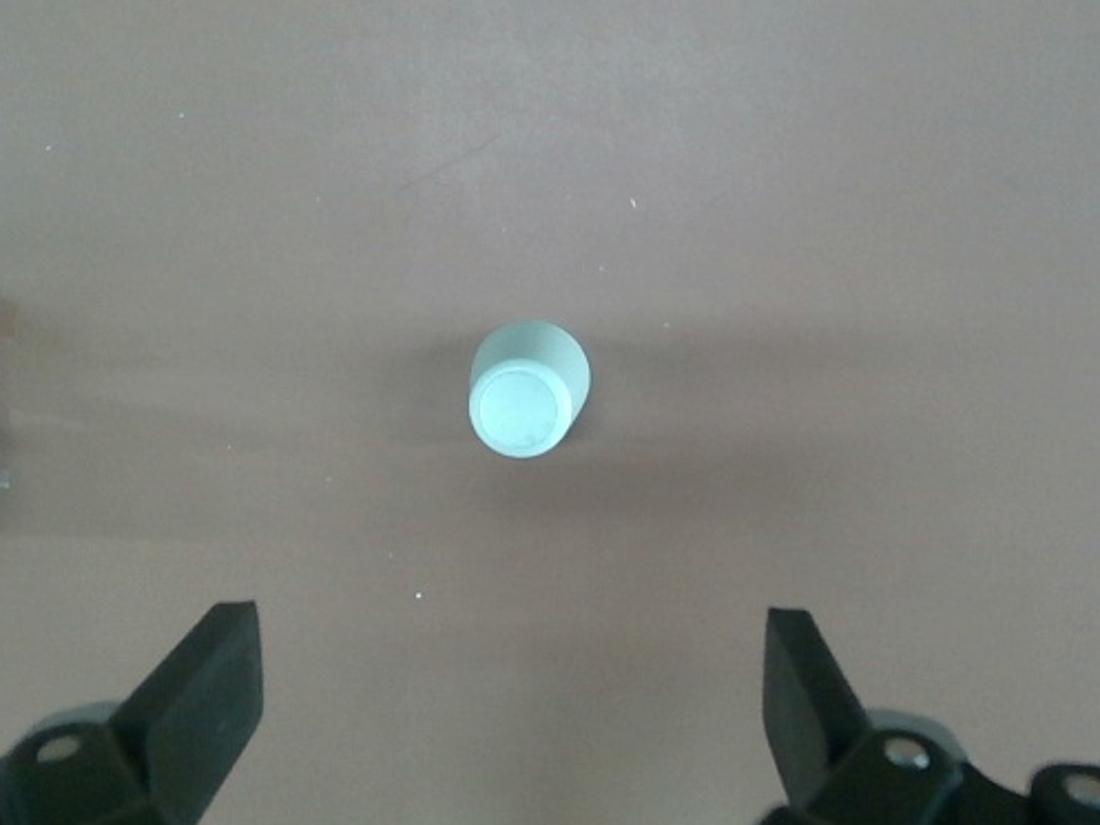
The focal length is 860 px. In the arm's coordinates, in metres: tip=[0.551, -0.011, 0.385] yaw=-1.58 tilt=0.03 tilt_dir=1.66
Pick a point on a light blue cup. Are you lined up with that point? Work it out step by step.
Light blue cup: pixel (532, 374)
Spot straight below the gripper: (571, 344)
Offset right in the image ≈ -0.019 m
Offset up in the image ≈ -0.007 m
Image right, in the arm's axes = (cos(yaw), sin(yaw)) = (cos(-1.58), sin(-1.58)) = (-0.009, -1.000)
Image up, in the arm's axes = (-sin(yaw), cos(yaw)) = (1.000, -0.009)
Move = offset right · image right + offset up · image up = -0.019 · (-0.009, -1.000) + (-0.007) · (1.000, -0.009) = (-0.007, 0.019) m
New position = tip + move = (0.551, -0.011) + (-0.007, 0.019) = (0.544, 0.008) m
Length of the move = √((-0.007)² + 0.019²) = 0.02025 m
Lined up (within 0.02 m)? 0.02025 ≥ 0.02, so no
